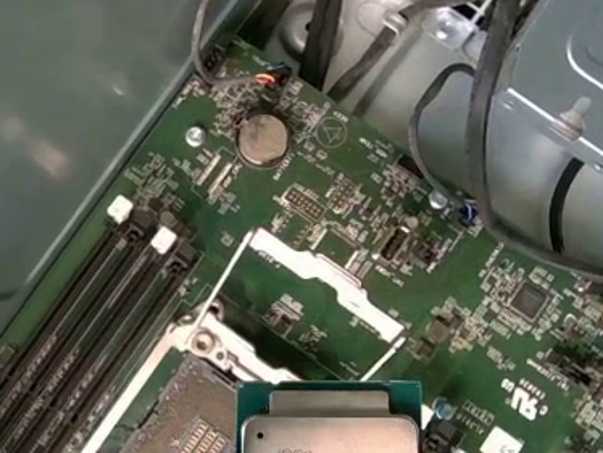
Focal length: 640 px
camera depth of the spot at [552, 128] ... 17.9 cm
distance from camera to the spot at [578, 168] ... 26.2 cm
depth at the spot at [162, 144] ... 25.6 cm
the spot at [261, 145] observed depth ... 25.1 cm
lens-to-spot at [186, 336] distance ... 24.8 cm
